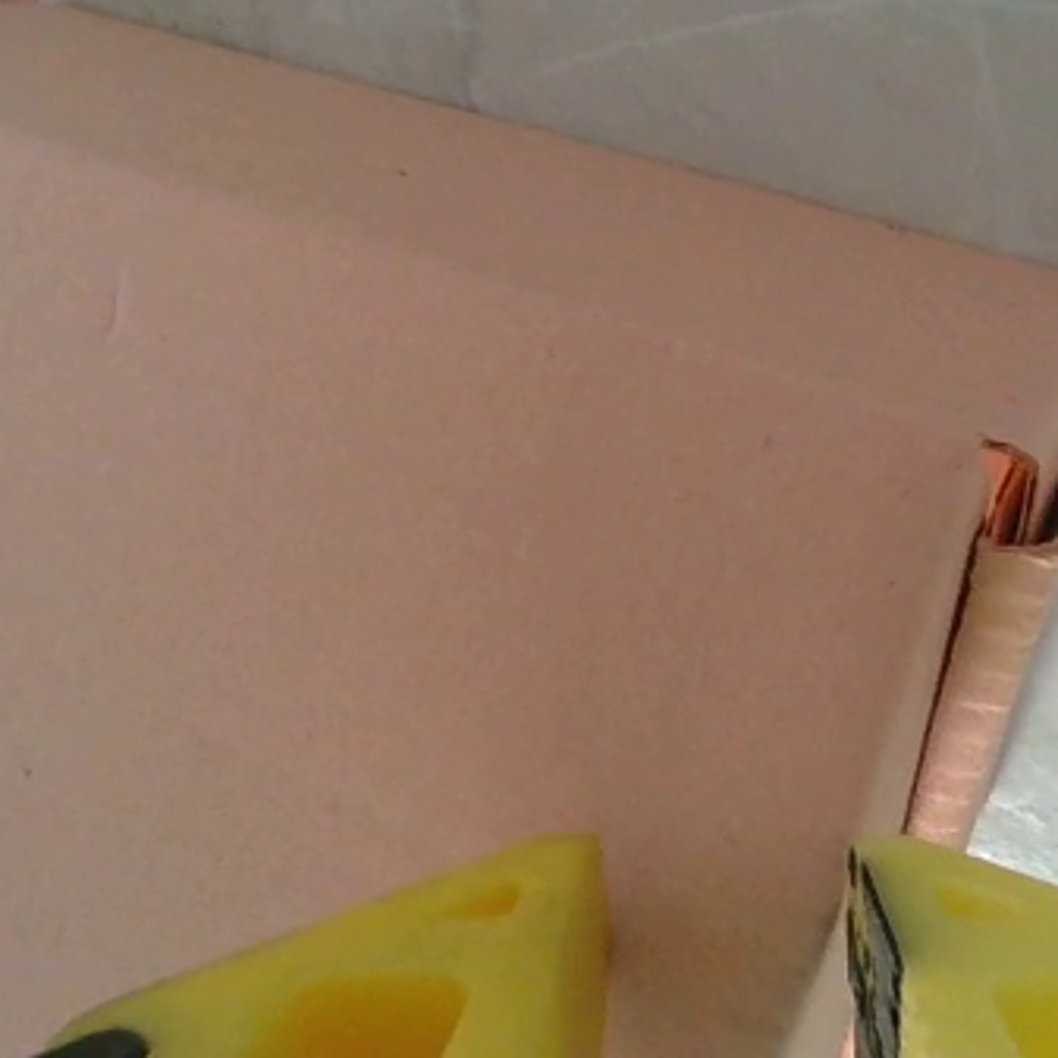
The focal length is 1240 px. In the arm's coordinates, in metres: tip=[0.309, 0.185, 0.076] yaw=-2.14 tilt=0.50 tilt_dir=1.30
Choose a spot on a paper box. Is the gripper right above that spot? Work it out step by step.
Paper box: pixel (284, 491)
Spot straight below the gripper: (725, 898)
Gap right in the picture ~ -0.048 m
Gap up in the picture ~ 0.017 m
Picture right, in the arm's axes = (cos(yaw), sin(yaw)) = (cos(-2.14), sin(-2.14)) = (-0.539, -0.842)
Picture up, in the arm's axes = (-sin(yaw), cos(yaw)) = (0.842, -0.539)
Move = gap right * picture right + gap up * picture up = -0.048 * (-0.539, -0.842) + 0.017 * (0.842, -0.539) = (0.040, 0.031) m
Target = tip + move = (0.309, 0.185) + (0.040, 0.031) = (0.349, 0.216) m
Distance to move = sqrt(0.040**2 + 0.031**2) = 0.051 m
Lined up (within 0.02 m)? 0.051 >= 0.02, so no
